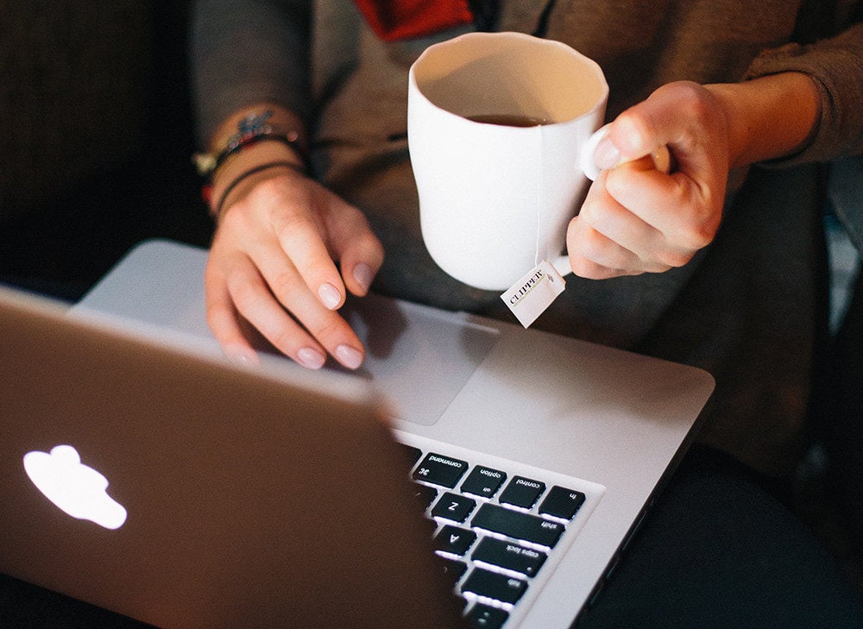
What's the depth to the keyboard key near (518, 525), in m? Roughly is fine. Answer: Approx. 0.54 m
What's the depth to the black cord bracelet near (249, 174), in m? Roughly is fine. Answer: Approx. 0.72 m
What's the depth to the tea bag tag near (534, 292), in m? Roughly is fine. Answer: Approx. 0.54 m
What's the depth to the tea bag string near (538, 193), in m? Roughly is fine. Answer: Approx. 0.52 m
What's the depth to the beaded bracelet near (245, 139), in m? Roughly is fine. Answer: Approx. 0.74 m
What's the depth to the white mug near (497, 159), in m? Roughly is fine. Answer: Approx. 0.51 m
